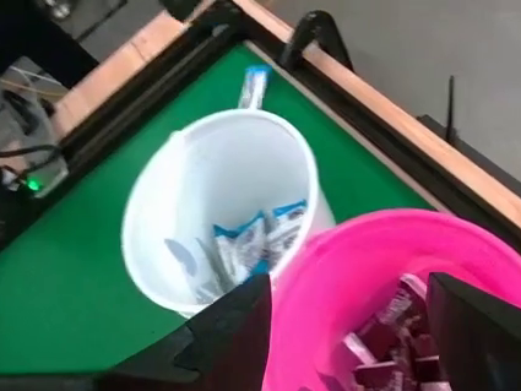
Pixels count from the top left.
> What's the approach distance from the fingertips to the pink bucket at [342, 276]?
Something like 13.1 centimetres.
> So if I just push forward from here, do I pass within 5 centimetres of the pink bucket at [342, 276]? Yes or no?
No
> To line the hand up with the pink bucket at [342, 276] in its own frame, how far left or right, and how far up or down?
You'd move 0.4 centimetres to the right and 6.6 centimetres down.
